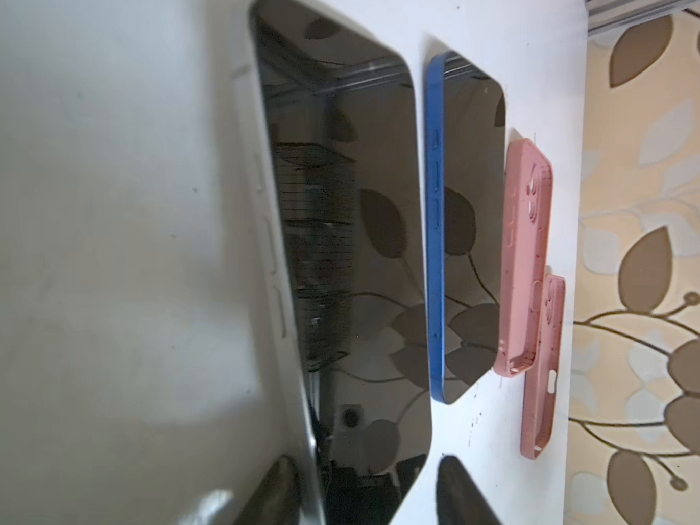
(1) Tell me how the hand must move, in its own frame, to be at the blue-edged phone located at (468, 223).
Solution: 4.9 cm to the right, then 3.8 cm up, then 9.6 cm forward
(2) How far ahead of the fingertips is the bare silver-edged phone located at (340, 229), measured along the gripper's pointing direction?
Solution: 3.2 cm
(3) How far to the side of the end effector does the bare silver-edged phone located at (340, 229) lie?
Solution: 0.7 cm to the left
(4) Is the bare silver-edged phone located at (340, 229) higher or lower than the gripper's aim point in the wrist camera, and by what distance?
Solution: 5.7 cm up
